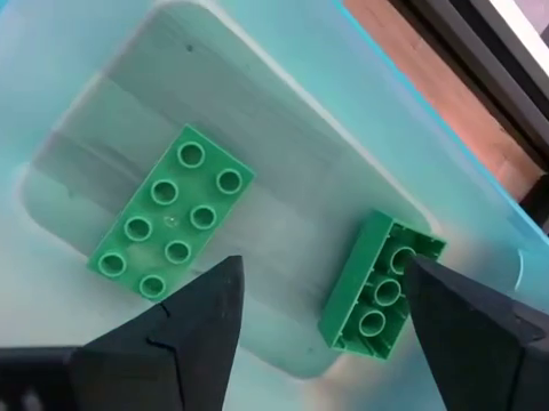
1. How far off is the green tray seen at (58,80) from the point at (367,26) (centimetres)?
12.5 cm.
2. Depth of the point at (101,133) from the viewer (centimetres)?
14.7 cm.
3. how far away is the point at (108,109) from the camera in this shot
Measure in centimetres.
14.6 cm.
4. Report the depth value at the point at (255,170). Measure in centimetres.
16.5 cm.
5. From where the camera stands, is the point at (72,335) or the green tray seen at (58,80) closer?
The green tray seen at (58,80).
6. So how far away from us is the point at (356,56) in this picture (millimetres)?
160 mm.
